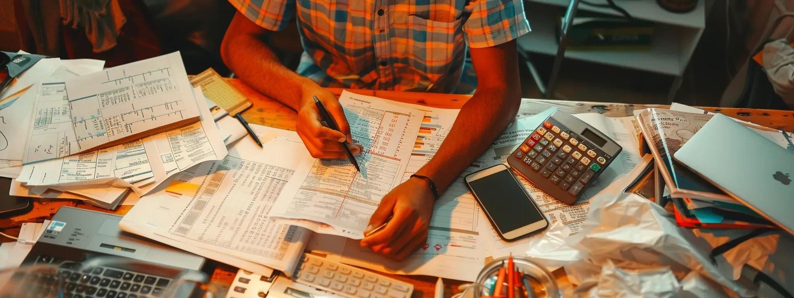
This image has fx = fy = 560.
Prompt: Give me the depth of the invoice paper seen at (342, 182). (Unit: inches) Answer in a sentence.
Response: The invoice paper seen at (342, 182) is at a depth of 32.9 inches.

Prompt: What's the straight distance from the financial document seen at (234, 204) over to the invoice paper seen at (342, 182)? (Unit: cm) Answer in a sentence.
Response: The 3D distance between the financial document seen at (234, 204) and the invoice paper seen at (342, 182) comes to 16.0 centimeters.

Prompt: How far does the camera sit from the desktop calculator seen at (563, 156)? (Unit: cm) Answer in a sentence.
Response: Seen from the camera, the desktop calculator seen at (563, 156) lies at a depth of 85.2 centimeters.

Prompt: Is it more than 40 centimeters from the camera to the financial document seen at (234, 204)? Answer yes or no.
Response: yes

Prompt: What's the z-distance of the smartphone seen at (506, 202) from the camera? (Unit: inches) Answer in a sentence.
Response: Seen from the camera, the smartphone seen at (506, 202) lies at a depth of 32.4 inches.

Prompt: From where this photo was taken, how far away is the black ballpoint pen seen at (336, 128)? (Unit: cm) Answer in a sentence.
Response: The camera sees the black ballpoint pen seen at (336, 128) at a depth of 88.4 centimeters.

